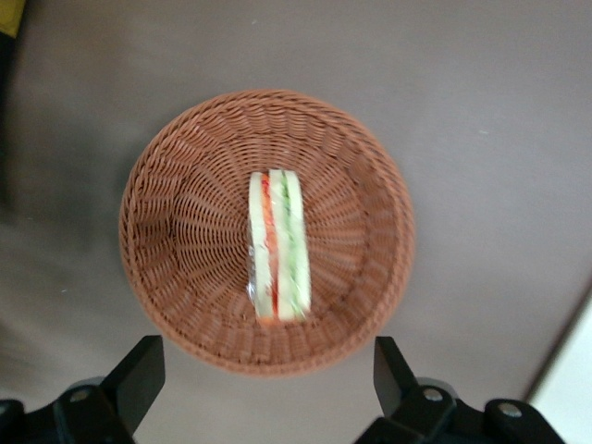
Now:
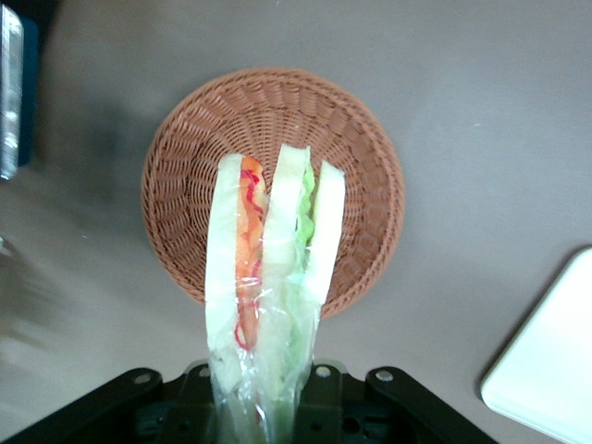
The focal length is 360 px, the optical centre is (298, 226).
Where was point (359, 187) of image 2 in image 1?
[361, 211]
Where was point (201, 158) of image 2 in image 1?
[184, 195]
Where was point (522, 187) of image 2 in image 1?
[541, 195]
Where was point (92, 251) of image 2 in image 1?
[74, 306]
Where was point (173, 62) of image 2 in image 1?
[146, 94]
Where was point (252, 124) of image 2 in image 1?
[237, 153]
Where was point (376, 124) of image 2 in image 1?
[373, 142]
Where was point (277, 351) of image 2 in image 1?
moved
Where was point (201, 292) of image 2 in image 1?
[194, 345]
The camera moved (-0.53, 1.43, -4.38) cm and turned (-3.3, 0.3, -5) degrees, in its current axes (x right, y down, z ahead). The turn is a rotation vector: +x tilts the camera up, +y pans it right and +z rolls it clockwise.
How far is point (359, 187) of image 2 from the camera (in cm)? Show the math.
Match in image 1: (361, 211)
Lens distortion: small
Corrected for the turn = (361, 211) rotated by (3.3, -0.3, 5) degrees = (361, 196)
Shift in y = 196 - 187 = 9 px, too small to triangulate
Depth: about 43.0 cm
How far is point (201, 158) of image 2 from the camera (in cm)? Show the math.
Match in image 1: (184, 195)
Lens distortion: small
Corrected for the turn = (184, 195) rotated by (3.3, -0.3, 5) degrees = (185, 164)
Shift in x = 185 - 201 = -16 px
Pixels from centre = 185 - 298 = -113 px
Depth = (focal length * move right - pixels from centre * move ahead) / shift = (360 * (-0.53) - (-113) * (-4.38)) / (-16) = (-190.8 - 494.94) / (-16) = -685.74 / (-16) = 42.9 cm
